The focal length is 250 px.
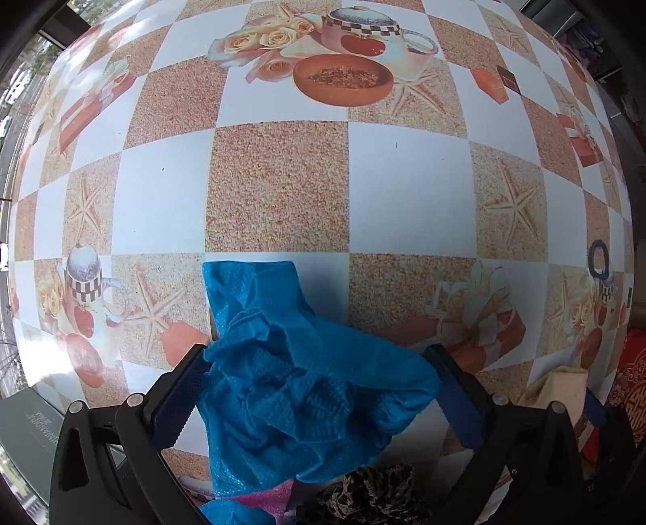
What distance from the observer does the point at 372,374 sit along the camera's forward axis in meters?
0.068

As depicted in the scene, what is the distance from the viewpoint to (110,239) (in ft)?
0.343

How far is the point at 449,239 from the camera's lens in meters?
0.105

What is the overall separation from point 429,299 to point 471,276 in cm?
2.6

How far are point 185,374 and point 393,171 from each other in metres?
0.122

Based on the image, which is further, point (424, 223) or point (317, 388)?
point (424, 223)

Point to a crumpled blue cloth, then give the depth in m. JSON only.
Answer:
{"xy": [299, 376], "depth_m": 0.068}

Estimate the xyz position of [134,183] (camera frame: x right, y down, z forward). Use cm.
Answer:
(-10.0, -5.0, 10.2)

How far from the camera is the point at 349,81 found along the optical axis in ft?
0.322

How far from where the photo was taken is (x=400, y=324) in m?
0.108

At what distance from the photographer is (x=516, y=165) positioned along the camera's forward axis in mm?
100

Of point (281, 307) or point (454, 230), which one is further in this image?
point (454, 230)

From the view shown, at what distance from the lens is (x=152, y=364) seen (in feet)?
0.360

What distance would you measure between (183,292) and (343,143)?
10.2cm

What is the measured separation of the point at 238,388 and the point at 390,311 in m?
0.071

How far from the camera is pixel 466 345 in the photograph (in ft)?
0.358

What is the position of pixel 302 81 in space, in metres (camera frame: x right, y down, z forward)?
(-0.008, -0.099, 0.098)
